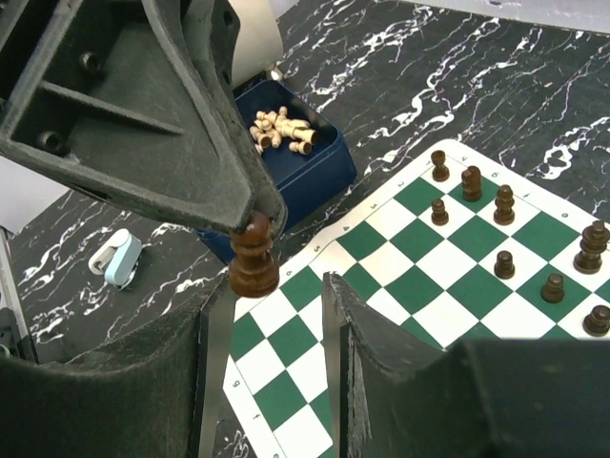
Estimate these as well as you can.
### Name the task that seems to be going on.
Moving chess pieces with a gripper

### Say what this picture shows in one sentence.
A robotic gripper holds a dark brown chess piece near a green-and-white chessboard on a black marbled surface.

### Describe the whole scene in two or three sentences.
A green-and-white chessboard lies on a black surface with white marbling, with several dark brown chess pieces standing on its far side. A dark blue box holding light-colored chess pieces sits beside the board, and a small white and light blue object lies to the left. In the foreground, a dark gripper holds a brown chess piece, and more dark gripper fingers show along the bottom edge.

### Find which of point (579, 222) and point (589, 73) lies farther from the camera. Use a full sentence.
Of the two, point (579, 222) and point (589, 73), the farther is point (589, 73).

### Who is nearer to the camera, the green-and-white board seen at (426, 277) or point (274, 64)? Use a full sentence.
Checking the green-and-white board seen at (426, 277) against point (274, 64), the one with less depth is the green-and-white board seen at (426, 277).

